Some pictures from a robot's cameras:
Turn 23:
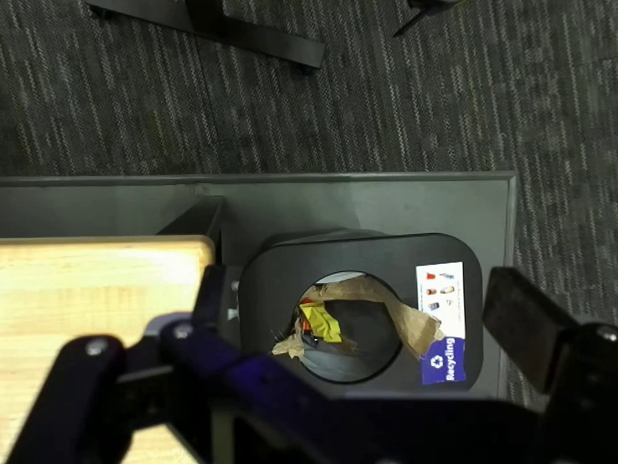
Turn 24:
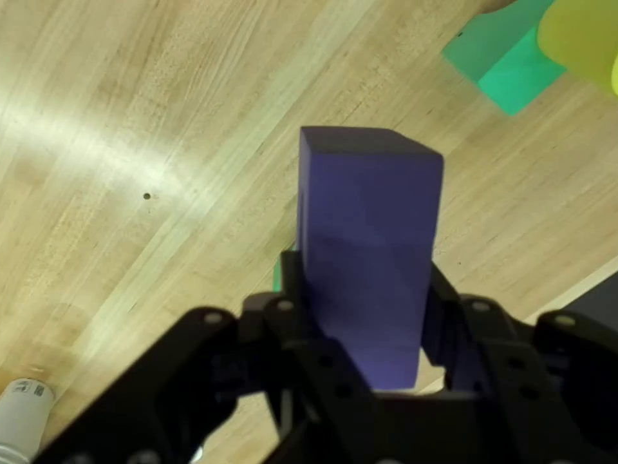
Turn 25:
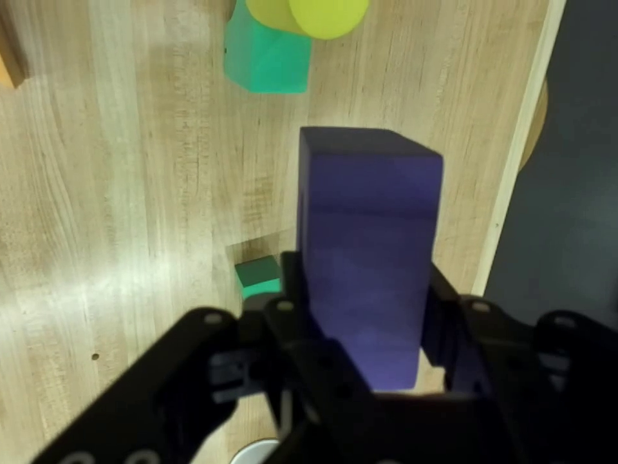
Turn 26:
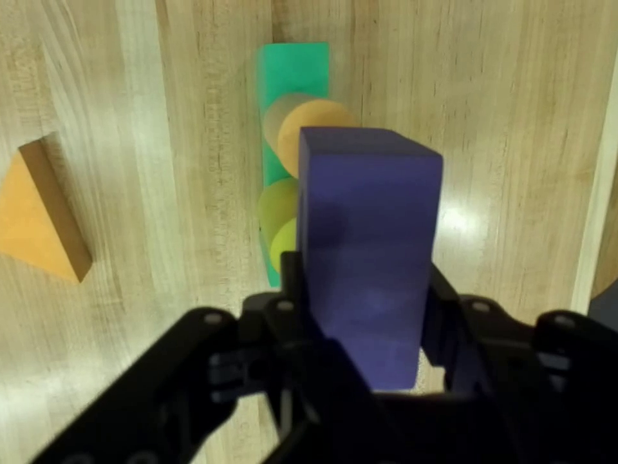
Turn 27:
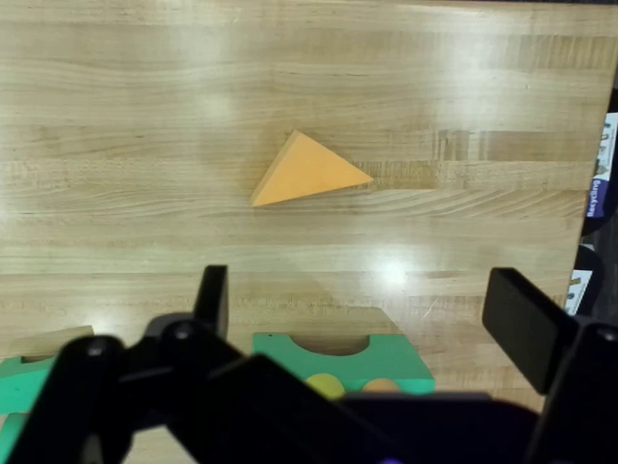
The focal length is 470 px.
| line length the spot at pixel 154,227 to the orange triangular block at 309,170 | 0.15 m. |
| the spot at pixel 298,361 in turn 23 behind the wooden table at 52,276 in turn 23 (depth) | 0.65 m. |
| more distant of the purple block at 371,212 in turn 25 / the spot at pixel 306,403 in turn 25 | The purple block at 371,212 in turn 25. |
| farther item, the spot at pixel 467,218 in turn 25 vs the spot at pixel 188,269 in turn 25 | The spot at pixel 467,218 in turn 25. |
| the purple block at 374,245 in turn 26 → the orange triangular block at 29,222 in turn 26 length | 0.27 m. |
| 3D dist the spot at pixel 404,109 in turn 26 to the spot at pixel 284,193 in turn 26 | 0.16 m. |
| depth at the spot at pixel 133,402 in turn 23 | 0.11 m. |
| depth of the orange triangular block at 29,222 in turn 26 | 0.31 m. |
